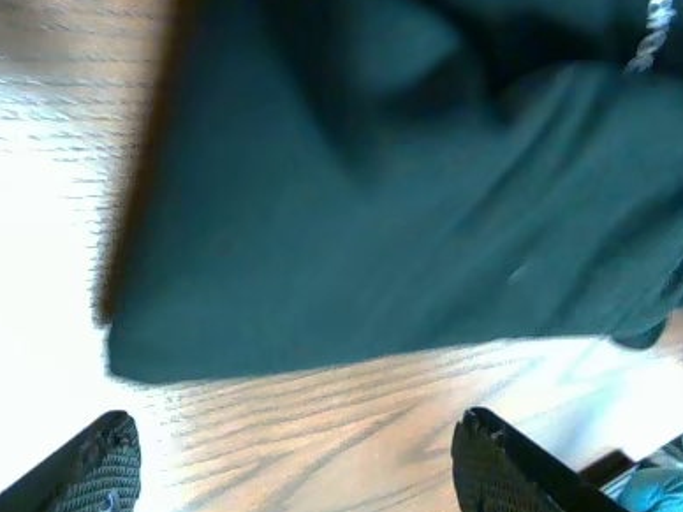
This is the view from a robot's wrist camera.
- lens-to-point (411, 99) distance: 164 mm
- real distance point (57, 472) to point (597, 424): 537 mm
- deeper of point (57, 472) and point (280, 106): point (280, 106)
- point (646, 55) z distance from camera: 223 mm
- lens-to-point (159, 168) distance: 148 mm
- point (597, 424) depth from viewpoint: 523 mm
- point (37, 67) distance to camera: 119 mm
